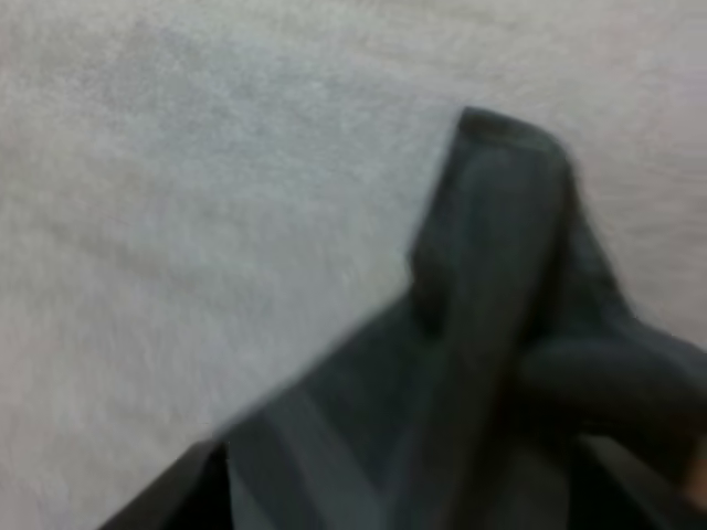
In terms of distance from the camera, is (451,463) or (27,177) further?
(27,177)

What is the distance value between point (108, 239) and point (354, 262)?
0.145 m

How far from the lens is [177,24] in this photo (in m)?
0.419

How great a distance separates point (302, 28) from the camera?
406mm

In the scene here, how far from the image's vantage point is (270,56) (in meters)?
0.404

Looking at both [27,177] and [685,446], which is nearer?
[685,446]

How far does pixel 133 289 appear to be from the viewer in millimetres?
380

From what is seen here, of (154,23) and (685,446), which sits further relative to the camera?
(154,23)

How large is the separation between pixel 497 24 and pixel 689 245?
161mm

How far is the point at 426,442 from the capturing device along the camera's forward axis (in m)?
0.302

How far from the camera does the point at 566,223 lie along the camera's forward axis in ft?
1.085

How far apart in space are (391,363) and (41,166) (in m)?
0.252

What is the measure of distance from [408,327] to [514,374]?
5.3 centimetres

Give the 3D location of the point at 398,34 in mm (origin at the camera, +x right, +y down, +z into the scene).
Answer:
(21, -140, 394)

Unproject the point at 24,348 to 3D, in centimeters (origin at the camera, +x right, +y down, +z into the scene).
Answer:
(-18.9, 4.1, 38.1)

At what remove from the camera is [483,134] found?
1.217 feet

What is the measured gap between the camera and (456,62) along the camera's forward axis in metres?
0.384

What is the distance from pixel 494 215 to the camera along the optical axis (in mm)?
331

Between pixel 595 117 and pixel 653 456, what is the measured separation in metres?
0.177

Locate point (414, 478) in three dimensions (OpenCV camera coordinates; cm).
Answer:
(2.4, 9.1, 30.0)

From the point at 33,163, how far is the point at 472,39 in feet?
0.889
